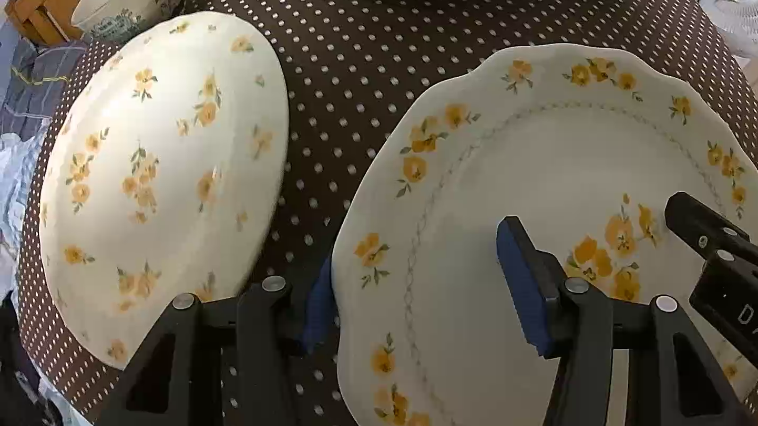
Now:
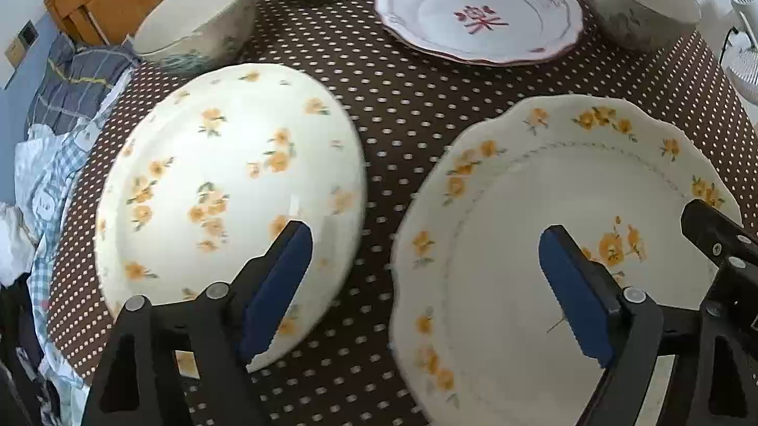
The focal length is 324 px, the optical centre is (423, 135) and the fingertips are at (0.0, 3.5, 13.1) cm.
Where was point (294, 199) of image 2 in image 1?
[221, 154]
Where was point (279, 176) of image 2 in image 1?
[207, 129]
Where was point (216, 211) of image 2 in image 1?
[147, 179]
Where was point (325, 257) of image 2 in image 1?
[243, 216]
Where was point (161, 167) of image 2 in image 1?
[98, 140]
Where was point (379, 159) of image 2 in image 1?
[316, 100]
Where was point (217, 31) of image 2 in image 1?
out of view
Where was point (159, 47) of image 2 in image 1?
[90, 12]
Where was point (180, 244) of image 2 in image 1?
[114, 220]
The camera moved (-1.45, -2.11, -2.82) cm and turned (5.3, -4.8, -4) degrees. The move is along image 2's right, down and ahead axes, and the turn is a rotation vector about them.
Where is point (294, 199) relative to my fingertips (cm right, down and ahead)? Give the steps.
In image 1: (221, 154)
Lens distortion: too large to triangulate
Depth: about 16.8 cm
Right of the camera: about -7.2 cm
Down from the camera: about 3.6 cm
From the fingertips = (right, down, depth) - fingertips = (-7.2, 3.6, 16.8) - (0.0, 3.5, 13.1) = (-7.2, 0.1, 3.7) cm
Would closing now pinch that exact spot? no
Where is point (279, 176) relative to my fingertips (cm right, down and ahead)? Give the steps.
In image 1: (207, 129)
Lens distortion: too large to triangulate
Depth: about 17.8 cm
Right of the camera: about -8.5 cm
Down from the camera: about 2.4 cm
From the fingertips = (right, down, depth) - fingertips = (-8.5, 2.4, 17.8) - (0.0, 3.5, 13.1) = (-8.5, -1.1, 4.7) cm
Would closing now pinch that exact spot? no
